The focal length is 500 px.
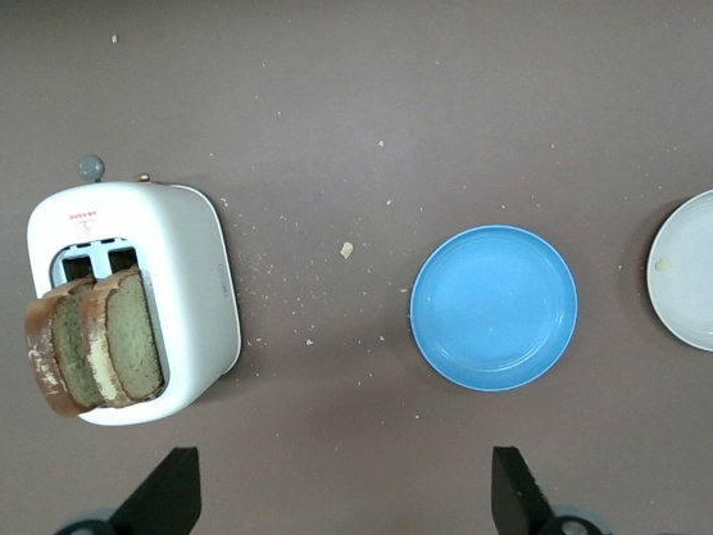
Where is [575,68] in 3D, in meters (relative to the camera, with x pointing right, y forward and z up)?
(0.257, 0.571, 0.234)

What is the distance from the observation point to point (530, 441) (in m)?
0.617

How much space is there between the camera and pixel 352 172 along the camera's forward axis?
590 mm

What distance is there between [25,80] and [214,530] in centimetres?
59.4

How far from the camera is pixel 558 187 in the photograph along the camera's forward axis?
1.919ft

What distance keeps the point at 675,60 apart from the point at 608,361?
1.207ft

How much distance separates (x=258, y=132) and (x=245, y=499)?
458 mm

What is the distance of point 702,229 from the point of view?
1.874 feet

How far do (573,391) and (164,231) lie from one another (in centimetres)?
50.7

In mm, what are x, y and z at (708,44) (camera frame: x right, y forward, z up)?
(415, 563, 263)

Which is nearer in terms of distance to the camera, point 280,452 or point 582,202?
point 582,202

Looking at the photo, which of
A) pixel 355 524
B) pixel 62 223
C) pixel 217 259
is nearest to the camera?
pixel 62 223

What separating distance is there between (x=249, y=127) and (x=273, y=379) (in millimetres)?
304

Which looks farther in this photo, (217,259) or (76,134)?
(76,134)

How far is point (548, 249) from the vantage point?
572 millimetres

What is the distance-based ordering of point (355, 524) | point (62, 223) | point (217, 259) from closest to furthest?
1. point (62, 223)
2. point (217, 259)
3. point (355, 524)

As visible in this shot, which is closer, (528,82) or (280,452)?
(528,82)

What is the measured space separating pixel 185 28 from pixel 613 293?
598mm

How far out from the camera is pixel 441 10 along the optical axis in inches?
22.40

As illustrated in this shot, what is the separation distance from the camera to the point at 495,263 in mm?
589

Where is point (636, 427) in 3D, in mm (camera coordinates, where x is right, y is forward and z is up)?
(356, 611, -204)

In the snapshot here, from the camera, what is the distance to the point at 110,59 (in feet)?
1.923

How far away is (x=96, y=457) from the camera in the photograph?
0.635 m
